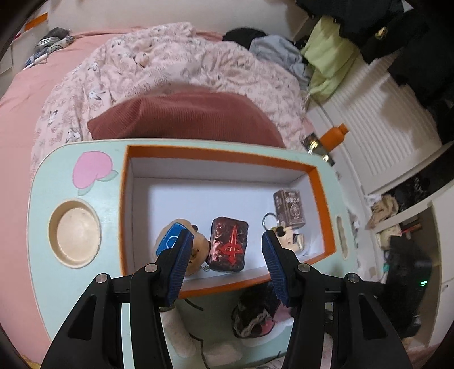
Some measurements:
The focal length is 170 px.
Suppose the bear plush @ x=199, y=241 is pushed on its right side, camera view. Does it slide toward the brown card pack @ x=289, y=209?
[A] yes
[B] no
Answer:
B
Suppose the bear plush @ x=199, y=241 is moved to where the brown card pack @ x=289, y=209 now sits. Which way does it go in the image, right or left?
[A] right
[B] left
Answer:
A
